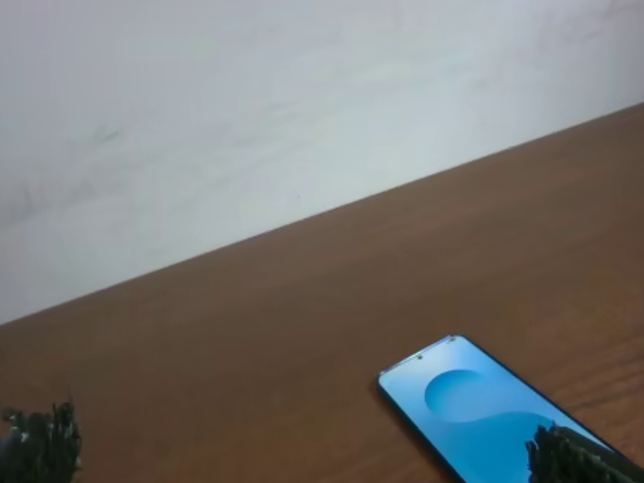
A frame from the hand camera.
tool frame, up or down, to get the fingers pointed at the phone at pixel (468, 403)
Shift down.

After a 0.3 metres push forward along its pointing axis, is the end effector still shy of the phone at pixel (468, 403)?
nope

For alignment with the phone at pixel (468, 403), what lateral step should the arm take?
Around 97 millimetres right.

